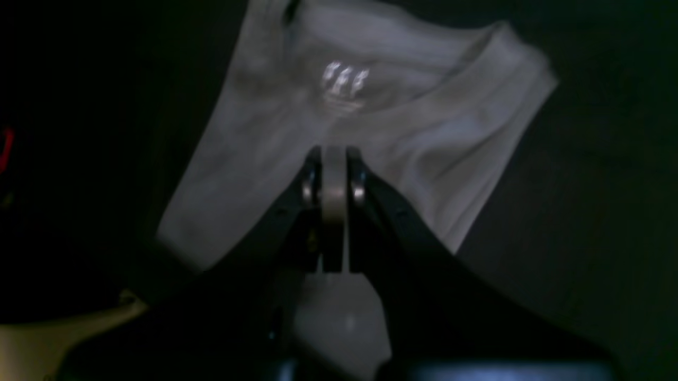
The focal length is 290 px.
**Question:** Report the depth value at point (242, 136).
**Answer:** 9.2 in

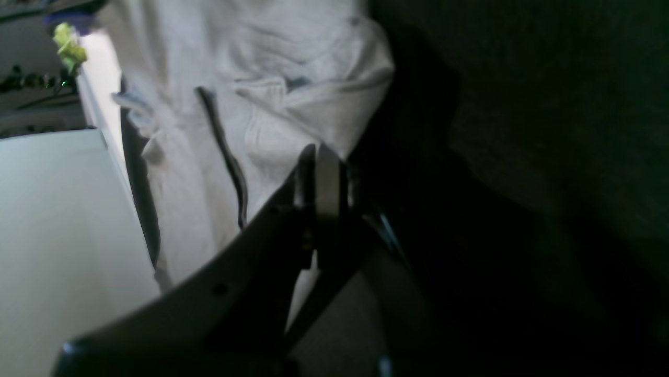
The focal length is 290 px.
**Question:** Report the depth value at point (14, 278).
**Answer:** 23.8 in

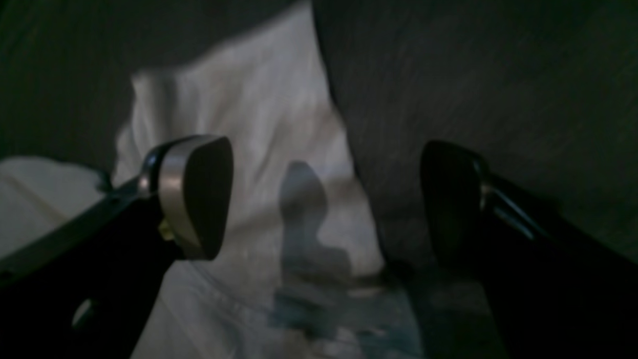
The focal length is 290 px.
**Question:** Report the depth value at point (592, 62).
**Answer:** 4.5 in

